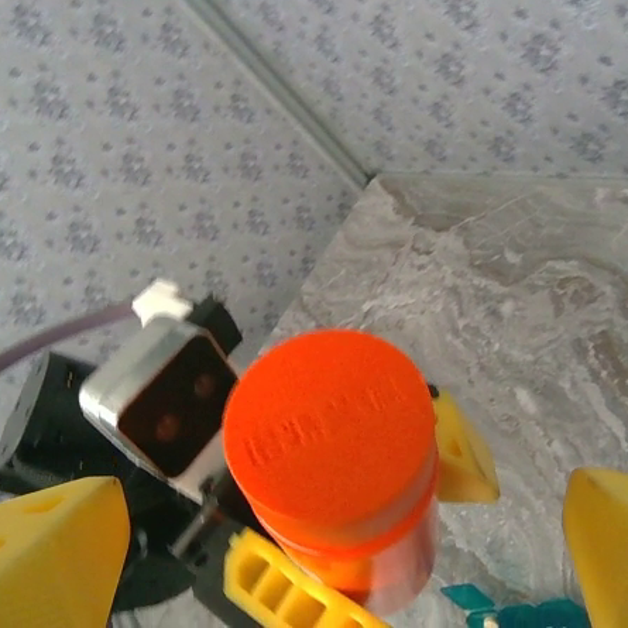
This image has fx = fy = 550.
(1) Give the along-axis distance from the fingertip plane to the cap at <326, 418>.
Solution: approx. 3 centimetres
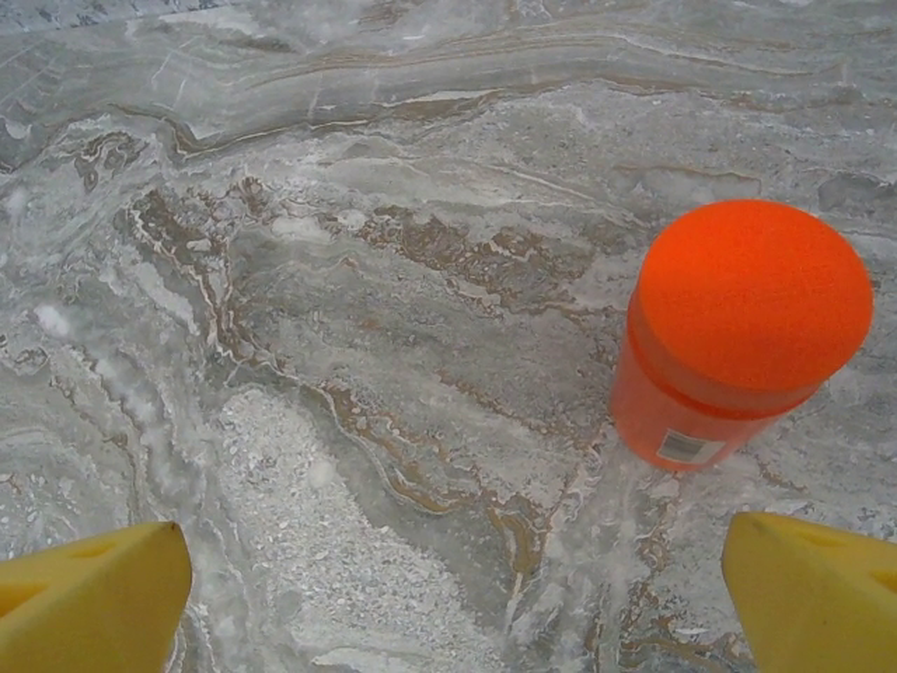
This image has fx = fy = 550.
(2) Give the along-axis distance from the fingertip plane to the upright orange bottle at <743, 330>.
Solution: approx. 4 centimetres
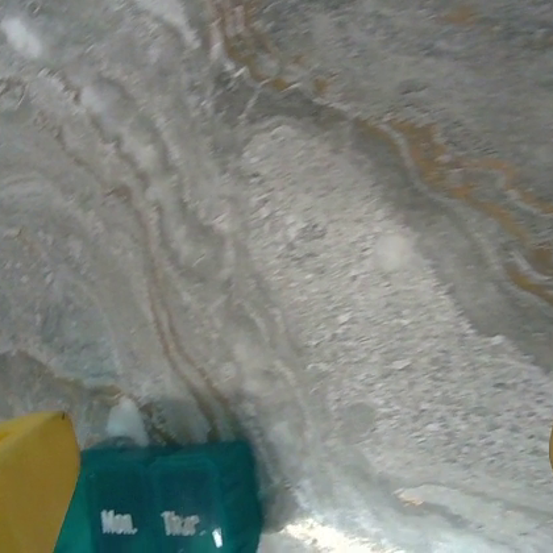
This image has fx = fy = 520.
(3) Give the along-axis distance from the fingertip plane to the pill box at <169, 506>.
Solution: approx. 4 centimetres
